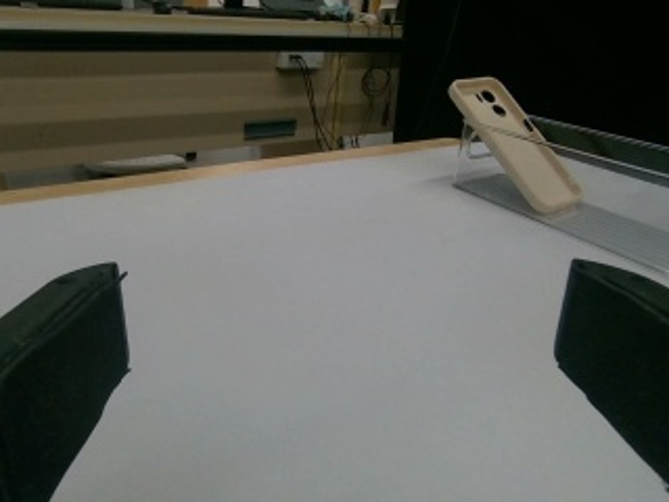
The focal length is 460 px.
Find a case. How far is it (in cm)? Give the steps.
Location: (519, 147)
Edge pixels: (465, 80), (564, 207)
Size in pixels = sqrt((564 - 465)^2 + (207 - 80)^2) = 161 px
True size ≈ 17.2 cm
Depth = focal length * true size / size in pixels = 460 * 17.2 / 161 = 49.1 cm
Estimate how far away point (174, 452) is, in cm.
19.0
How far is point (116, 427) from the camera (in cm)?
19.9
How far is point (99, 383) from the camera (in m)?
0.081
